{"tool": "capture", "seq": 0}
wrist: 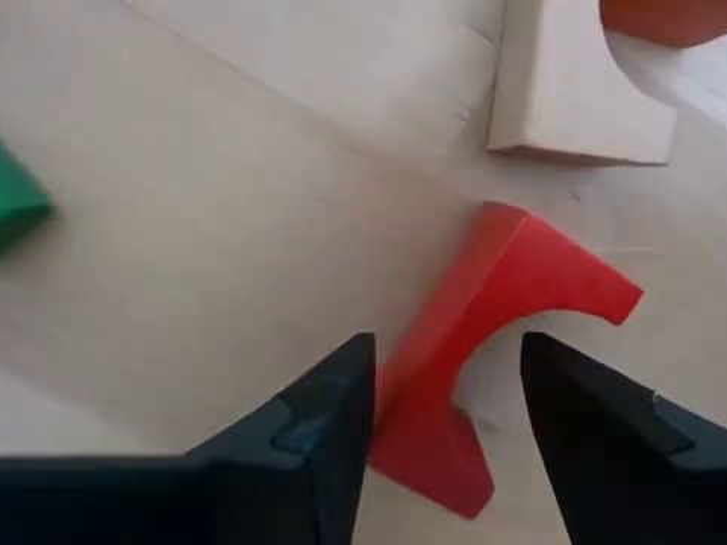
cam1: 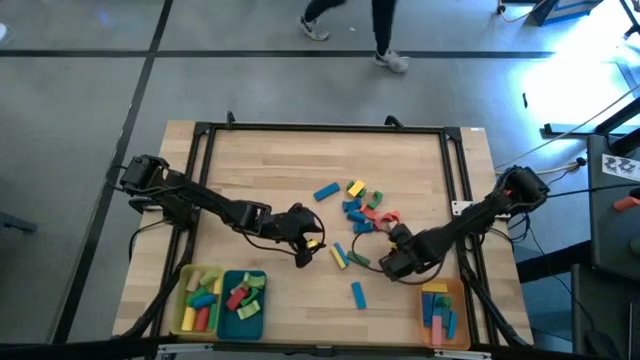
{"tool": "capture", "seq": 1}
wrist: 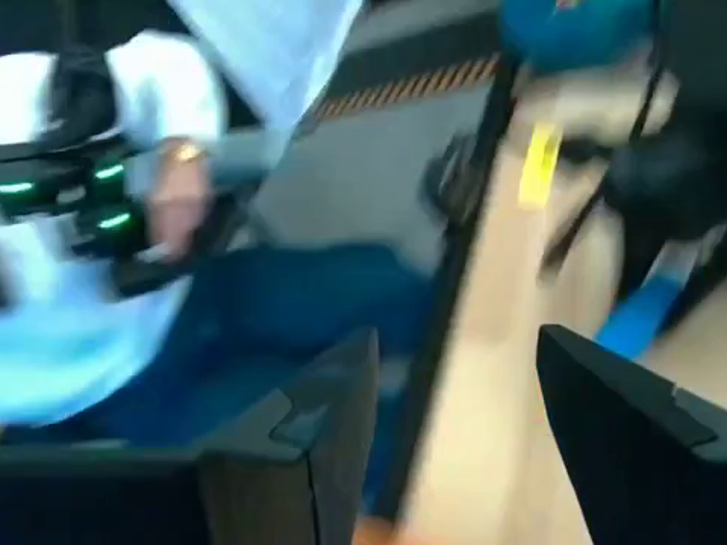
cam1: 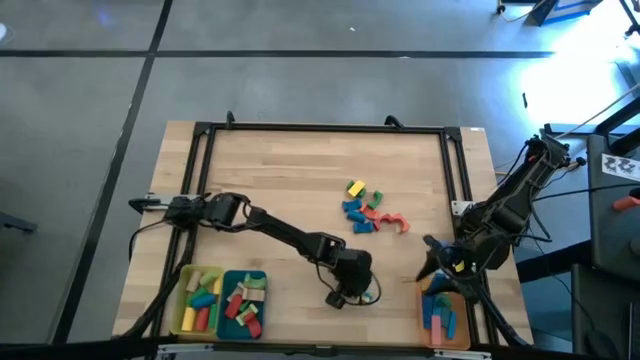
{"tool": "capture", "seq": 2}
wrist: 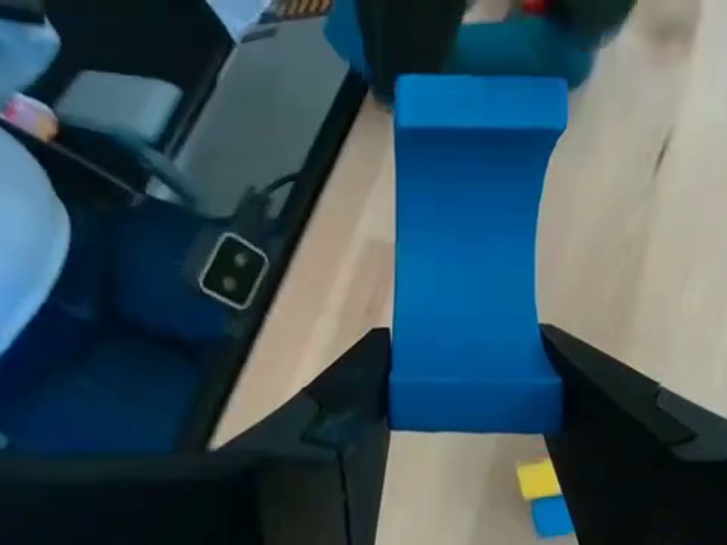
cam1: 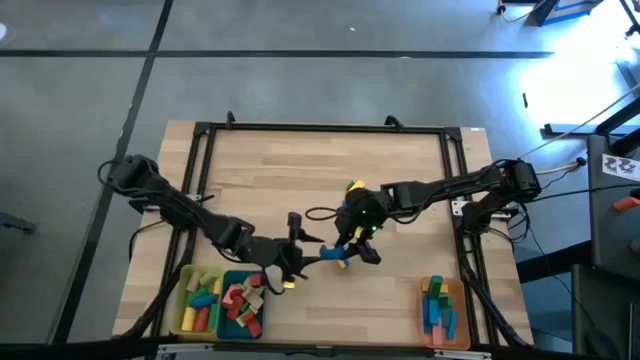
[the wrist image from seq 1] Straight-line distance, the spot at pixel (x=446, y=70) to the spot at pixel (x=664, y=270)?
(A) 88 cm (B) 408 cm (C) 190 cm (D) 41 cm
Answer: C
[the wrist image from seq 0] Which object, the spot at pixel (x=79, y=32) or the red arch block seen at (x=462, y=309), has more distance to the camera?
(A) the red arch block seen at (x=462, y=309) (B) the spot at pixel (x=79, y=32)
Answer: B
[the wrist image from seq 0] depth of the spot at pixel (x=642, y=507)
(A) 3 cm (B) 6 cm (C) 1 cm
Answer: B
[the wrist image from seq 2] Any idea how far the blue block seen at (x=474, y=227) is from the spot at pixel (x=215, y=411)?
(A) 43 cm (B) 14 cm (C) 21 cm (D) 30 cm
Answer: D
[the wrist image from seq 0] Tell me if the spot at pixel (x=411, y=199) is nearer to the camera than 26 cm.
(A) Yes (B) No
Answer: A
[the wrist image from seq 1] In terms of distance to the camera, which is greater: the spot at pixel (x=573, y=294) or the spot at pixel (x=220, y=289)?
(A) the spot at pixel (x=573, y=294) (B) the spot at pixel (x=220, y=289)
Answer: B
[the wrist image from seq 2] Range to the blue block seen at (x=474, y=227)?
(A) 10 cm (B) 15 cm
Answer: A
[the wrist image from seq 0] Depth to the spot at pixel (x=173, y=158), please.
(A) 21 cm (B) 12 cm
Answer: B
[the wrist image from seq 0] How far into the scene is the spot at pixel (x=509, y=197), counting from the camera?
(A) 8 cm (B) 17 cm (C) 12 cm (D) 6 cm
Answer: C
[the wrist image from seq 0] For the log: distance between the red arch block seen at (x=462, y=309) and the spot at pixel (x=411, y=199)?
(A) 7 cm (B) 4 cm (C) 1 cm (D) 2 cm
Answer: B
